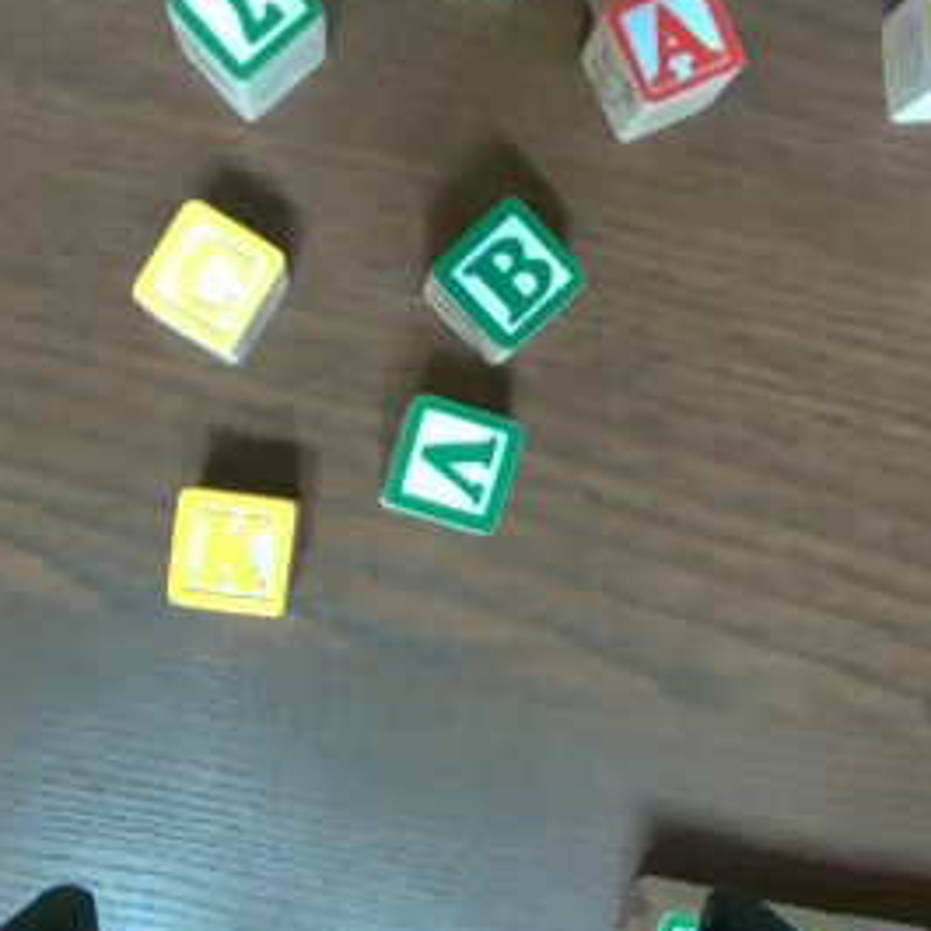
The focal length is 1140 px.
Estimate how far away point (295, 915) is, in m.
0.328
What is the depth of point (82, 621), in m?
0.323
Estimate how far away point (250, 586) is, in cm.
29.4
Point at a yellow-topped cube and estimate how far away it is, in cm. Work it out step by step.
Location: (211, 285)
Opposite edges: (160, 249), (271, 316)
Apparent span = sqrt((271 - 160)^2 + (316 - 249)^2) = 130 px
True span ≈ 3.3 cm
Distance from the camera = focal length * true span / apparent span = 1140 * 3.3 / 130 = 28.9 cm
